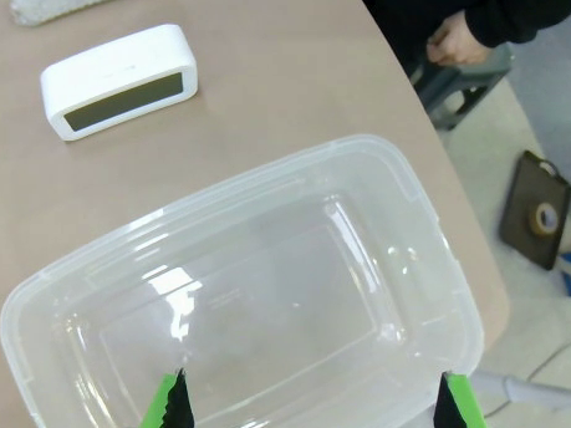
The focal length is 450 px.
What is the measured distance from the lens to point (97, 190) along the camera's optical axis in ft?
1.28

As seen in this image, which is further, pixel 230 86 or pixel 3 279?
pixel 230 86

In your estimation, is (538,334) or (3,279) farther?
(538,334)

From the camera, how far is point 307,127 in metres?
0.44

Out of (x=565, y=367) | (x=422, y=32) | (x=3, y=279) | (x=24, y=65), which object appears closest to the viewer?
(x=3, y=279)

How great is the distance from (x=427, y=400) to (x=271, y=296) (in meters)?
0.16

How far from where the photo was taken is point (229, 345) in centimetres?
38.2

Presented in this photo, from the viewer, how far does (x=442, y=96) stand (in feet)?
3.74

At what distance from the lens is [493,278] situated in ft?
1.46

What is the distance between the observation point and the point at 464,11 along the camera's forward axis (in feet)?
1.87

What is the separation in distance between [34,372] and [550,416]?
1.74m

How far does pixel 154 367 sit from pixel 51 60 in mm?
325

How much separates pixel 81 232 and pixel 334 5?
0.36m

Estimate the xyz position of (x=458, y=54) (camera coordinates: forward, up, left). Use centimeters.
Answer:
(61.1, 24.2, -25.5)

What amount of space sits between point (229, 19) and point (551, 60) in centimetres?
189.1

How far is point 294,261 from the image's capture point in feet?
1.34

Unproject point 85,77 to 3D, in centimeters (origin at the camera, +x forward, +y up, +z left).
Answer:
(33.9, 11.6, 16.5)

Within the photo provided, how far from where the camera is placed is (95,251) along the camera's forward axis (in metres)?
0.29

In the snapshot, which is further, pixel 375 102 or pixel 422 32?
pixel 422 32

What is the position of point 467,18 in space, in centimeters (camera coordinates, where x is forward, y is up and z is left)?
(56.6, 28.3, -25.5)

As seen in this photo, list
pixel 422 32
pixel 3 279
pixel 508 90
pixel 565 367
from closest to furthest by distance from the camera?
pixel 3 279 → pixel 422 32 → pixel 565 367 → pixel 508 90

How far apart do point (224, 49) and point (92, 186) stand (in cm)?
19.0

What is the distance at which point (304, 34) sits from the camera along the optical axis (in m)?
0.46
